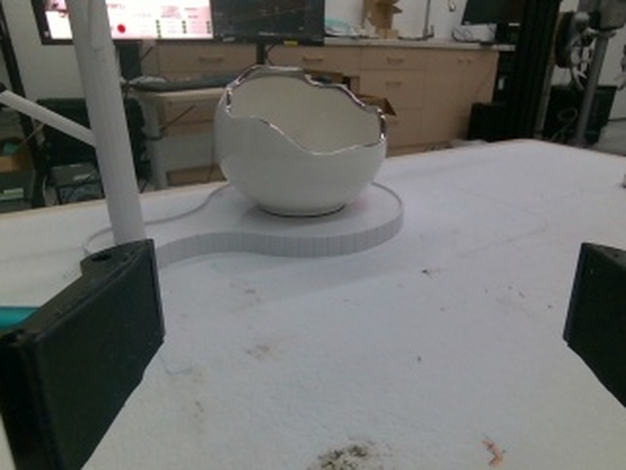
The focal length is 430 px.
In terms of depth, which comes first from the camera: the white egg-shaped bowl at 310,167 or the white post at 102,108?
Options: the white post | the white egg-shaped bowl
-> the white post
